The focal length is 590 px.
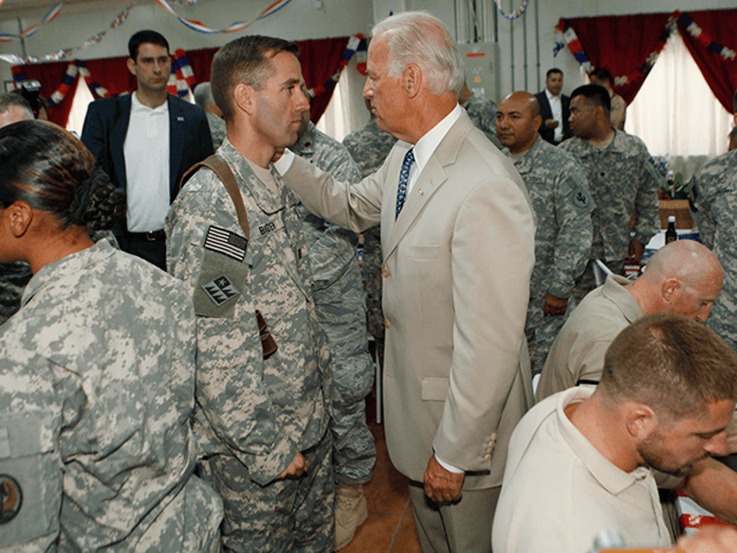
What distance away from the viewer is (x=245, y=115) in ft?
5.33

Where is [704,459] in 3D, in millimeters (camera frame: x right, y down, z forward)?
(773, 421, 1361)

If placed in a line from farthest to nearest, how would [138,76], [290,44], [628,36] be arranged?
[628,36] → [138,76] → [290,44]

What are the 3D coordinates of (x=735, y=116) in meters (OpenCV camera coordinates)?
(1.75, -0.76, 2.81)

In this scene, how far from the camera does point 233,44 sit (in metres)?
1.63

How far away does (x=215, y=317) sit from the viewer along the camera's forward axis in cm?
143

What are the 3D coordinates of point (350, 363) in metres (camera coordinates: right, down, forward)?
(-0.08, 0.39, 2.68)

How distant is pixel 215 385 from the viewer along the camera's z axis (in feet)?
4.70

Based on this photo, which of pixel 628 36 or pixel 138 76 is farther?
pixel 628 36

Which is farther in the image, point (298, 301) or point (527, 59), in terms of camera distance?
point (527, 59)

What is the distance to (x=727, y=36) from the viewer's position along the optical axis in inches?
311

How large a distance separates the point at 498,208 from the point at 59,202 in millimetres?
905

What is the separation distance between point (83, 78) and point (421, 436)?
1022 centimetres

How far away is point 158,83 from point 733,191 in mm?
2698

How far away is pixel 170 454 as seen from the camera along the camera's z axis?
1.18 m

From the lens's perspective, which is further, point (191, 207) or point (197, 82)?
point (197, 82)

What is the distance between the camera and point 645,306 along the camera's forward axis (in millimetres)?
1725

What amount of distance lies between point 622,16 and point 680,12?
0.76 meters

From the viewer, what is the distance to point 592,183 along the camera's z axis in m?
3.82

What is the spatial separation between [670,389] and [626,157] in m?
3.11

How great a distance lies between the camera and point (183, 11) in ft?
29.8

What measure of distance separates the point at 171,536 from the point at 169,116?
213 cm

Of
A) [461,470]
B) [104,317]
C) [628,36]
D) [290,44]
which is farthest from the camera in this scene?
[628,36]
